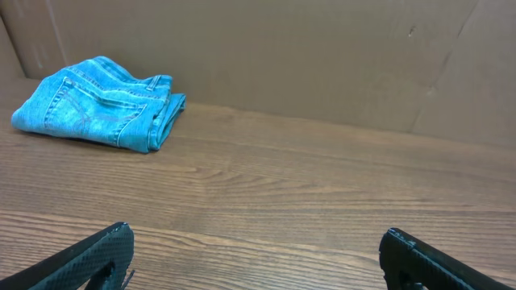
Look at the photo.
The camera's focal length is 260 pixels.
the back pocket seen at (85, 116) side relative to gripper (left/right) = left
fingertip plane to the back pocket seen at (85, 116) (centimeters) = 29.4
